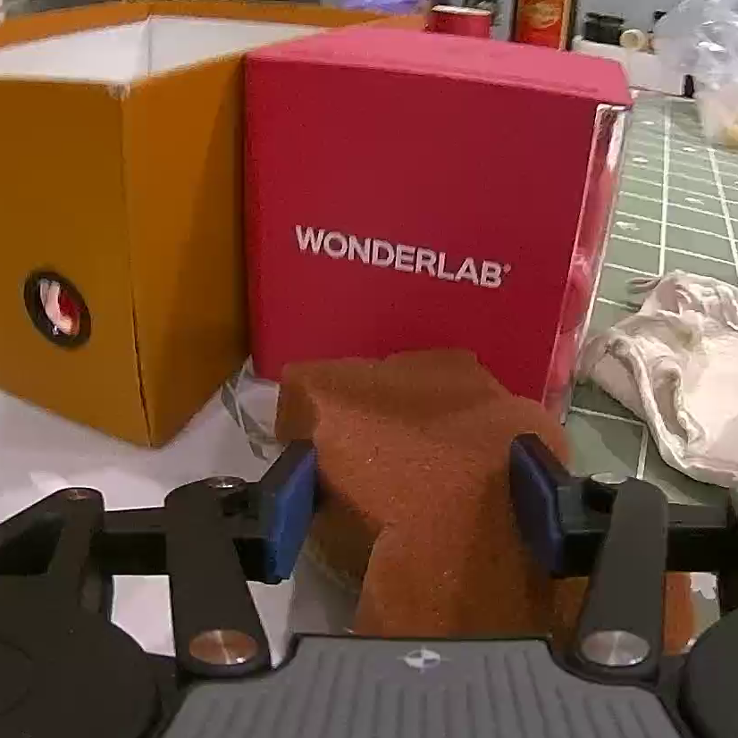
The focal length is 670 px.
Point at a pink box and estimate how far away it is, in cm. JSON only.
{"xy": [430, 188], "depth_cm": 19.2}
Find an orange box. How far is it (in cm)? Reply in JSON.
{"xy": [23, 196], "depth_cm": 16.5}
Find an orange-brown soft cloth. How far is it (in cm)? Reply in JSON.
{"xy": [450, 539], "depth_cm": 13.0}
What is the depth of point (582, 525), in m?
0.100
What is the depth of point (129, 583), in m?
0.154
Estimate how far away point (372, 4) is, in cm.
87.5
